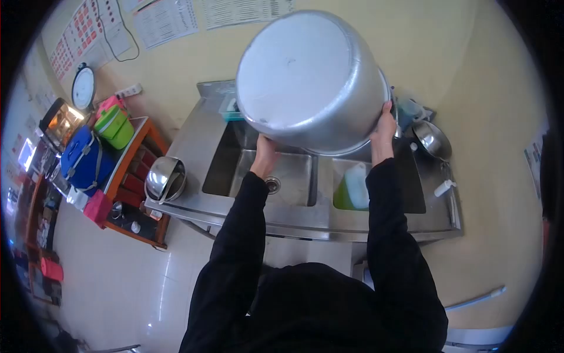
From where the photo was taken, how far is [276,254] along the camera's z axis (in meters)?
1.329

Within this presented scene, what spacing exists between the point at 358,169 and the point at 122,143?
132.9 cm

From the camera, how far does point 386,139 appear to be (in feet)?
1.138

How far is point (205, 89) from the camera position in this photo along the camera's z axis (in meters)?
0.902

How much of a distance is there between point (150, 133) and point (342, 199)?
1.304 metres

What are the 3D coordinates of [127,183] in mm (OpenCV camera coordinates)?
(-1311, 74, 1172)

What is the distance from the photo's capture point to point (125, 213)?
131.8 centimetres

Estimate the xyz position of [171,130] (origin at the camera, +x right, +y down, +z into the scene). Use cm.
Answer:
(-93.7, -39.0, 136.4)

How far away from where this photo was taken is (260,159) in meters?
0.414

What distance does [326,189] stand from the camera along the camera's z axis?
0.657 metres

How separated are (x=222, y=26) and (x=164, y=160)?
662mm

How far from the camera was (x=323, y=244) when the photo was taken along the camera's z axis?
121.8 cm

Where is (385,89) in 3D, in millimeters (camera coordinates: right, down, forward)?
(278, -220, 370)

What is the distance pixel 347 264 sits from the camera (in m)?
1.139

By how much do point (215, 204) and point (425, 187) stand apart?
940 millimetres

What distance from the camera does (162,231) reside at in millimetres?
1311
